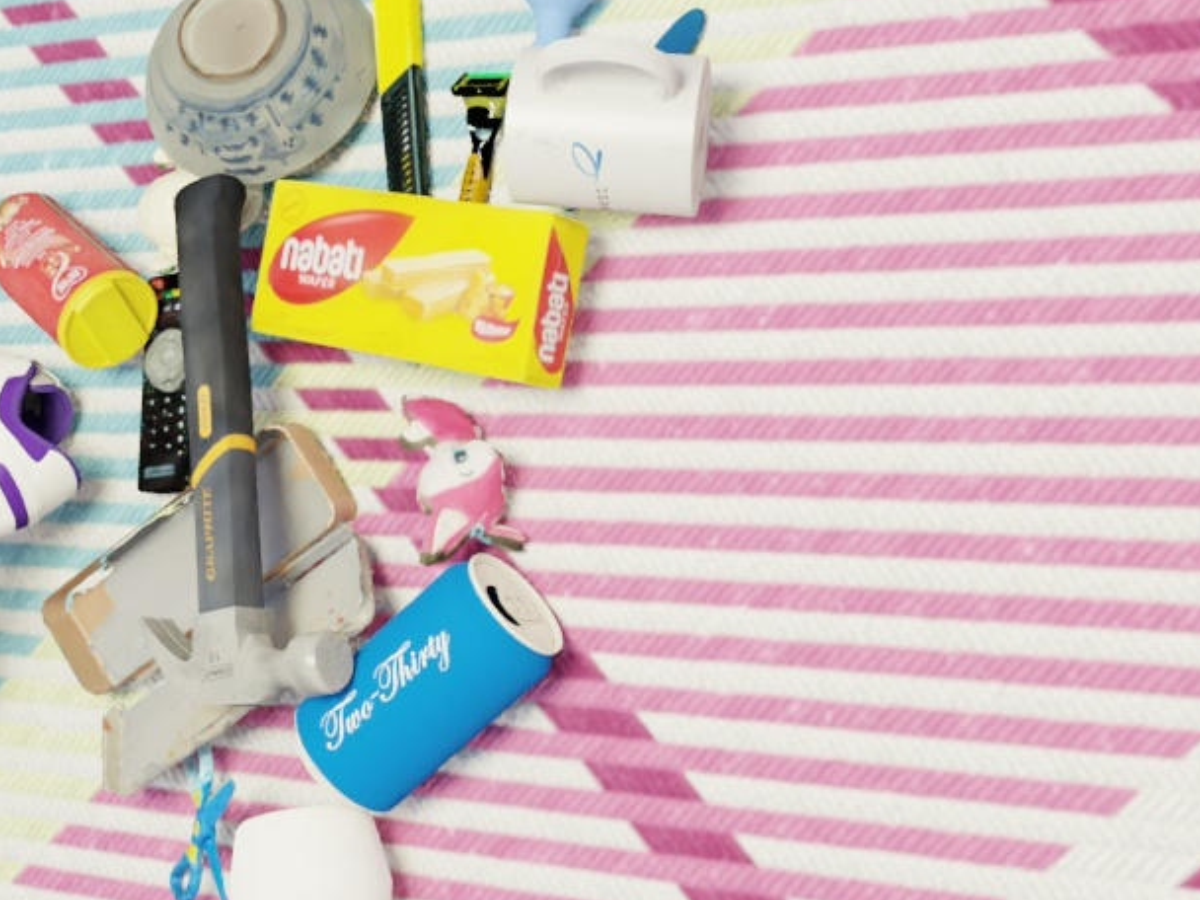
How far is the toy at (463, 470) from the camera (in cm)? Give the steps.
Endpoints: (424, 397), (449, 558)
Actual size: about 9.1 cm
Apparent size = sqrt((449 - 424)^2 + (558 - 397)^2) = 163 px
Focal length: about 1810 px
Depth = focal length * actual size / apparent size = 1810 * 9.1 / 163 = 101.0 cm
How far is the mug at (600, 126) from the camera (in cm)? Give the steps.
Endpoints: (496, 136), (708, 136)
Actual size: about 11.0 cm
Apparent size = 708 - 496 = 212 px
Depth = focal length * actual size / apparent size = 1810 * 11.0 / 212 = 93.9 cm
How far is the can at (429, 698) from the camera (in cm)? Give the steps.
Endpoints: (322, 780), (536, 589)
Actual size: about 15.8 cm
Apparent size = sqrt((536 - 322)^2 + (780 - 589)^2) = 287 px
Depth = focal length * actual size / apparent size = 1810 * 15.8 / 287 = 99.6 cm
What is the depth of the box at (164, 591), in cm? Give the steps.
Endpoints: (81, 686), (350, 492)
Actual size: about 19.8 cm
Apparent size = sqrt((350 - 81)^2 + (686 - 492)^2) = 332 px
Depth = focal length * actual size / apparent size = 1810 * 19.8 / 332 = 107.9 cm
